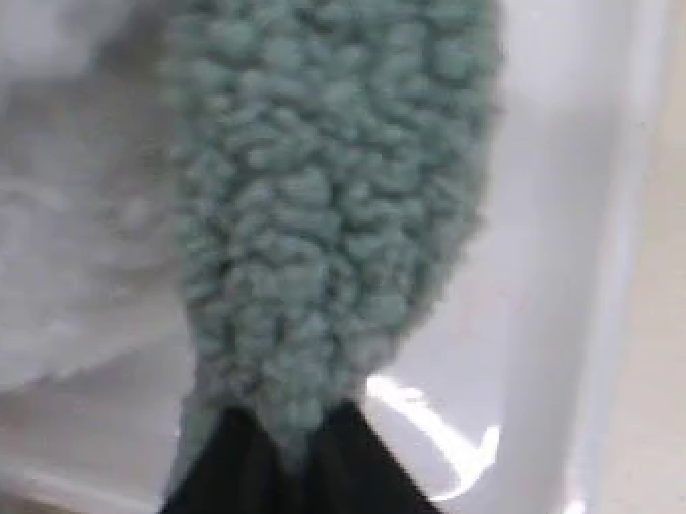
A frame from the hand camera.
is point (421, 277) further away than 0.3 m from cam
nope
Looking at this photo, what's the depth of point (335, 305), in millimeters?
about 109 mm
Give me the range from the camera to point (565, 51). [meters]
about 0.239 m
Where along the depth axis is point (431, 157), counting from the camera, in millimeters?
about 106 mm
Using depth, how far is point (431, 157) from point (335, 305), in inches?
about 0.7 in
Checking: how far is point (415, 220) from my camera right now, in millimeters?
about 108 mm
